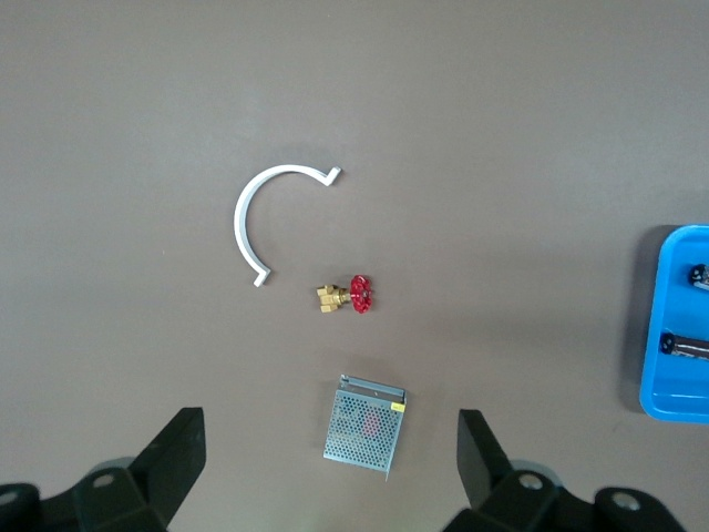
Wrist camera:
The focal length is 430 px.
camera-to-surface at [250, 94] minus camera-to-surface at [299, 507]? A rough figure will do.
-10 cm
